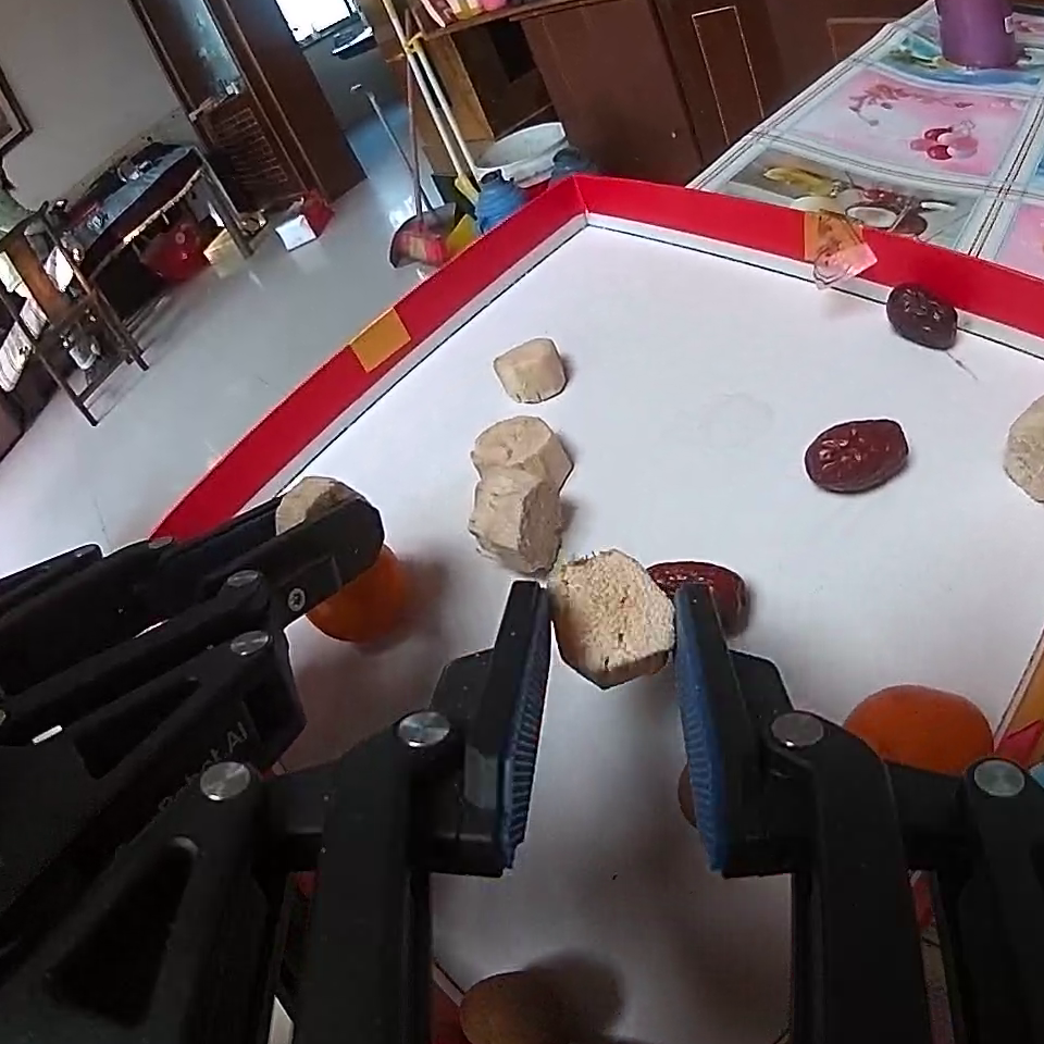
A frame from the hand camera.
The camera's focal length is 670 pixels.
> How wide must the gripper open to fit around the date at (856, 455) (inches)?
0.8
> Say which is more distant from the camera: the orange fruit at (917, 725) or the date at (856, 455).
date
